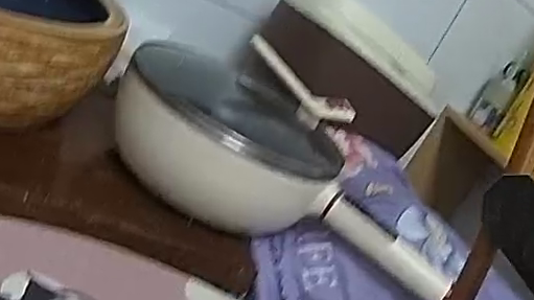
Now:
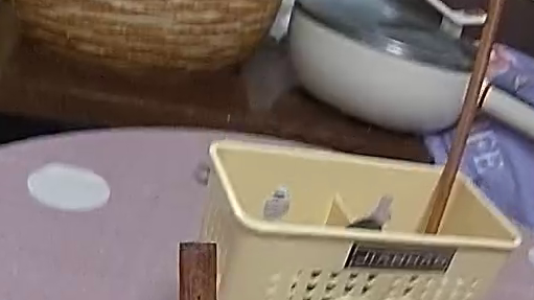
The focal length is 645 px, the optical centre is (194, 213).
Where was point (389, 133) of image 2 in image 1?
[210, 231]
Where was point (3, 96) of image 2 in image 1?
out of view
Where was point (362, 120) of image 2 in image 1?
[181, 212]
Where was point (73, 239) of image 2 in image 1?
out of view
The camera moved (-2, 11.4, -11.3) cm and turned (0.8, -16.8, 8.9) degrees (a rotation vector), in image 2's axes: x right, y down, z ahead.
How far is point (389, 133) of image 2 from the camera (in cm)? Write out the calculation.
Same point in image 1: (210, 231)
Lens distortion: too large to triangulate
Estimated depth ≈ 81.1 cm
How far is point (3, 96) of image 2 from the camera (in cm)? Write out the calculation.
Same point in image 1: out of view, so can't triangulate
Estimated depth ≈ 71.3 cm
